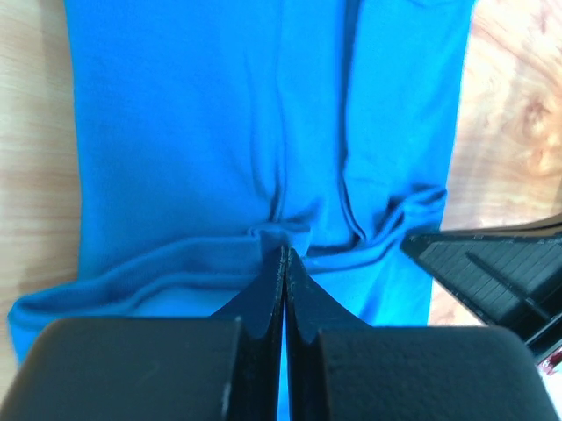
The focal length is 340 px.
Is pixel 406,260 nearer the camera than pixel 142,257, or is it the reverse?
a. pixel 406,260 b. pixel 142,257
b. pixel 142,257
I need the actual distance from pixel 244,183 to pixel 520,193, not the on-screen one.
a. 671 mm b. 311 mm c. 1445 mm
b. 311 mm
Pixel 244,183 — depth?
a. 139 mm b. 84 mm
a. 139 mm
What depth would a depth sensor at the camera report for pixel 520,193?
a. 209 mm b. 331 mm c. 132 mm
b. 331 mm
